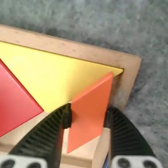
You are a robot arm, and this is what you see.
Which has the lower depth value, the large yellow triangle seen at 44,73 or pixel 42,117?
The large yellow triangle seen at 44,73, it seems.
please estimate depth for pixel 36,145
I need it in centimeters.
8.5 cm or so.
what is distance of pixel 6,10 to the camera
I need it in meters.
It's about 0.114 m away.
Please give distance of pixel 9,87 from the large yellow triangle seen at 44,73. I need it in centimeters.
approx 3.1 cm
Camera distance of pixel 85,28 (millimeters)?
Roughly 115 mm.
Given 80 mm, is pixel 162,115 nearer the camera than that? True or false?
false
